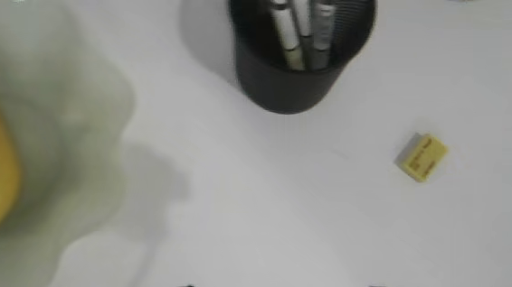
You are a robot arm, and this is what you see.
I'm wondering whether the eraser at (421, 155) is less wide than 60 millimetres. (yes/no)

Yes.

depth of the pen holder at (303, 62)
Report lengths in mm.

It's roughly 305 millimetres from the lens.

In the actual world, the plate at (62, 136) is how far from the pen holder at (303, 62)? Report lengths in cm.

Close to 18.2 centimetres.

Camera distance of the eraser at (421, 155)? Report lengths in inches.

Around 13.4 inches.

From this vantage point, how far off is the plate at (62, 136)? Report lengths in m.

The camera is 0.327 metres from the plate at (62, 136).

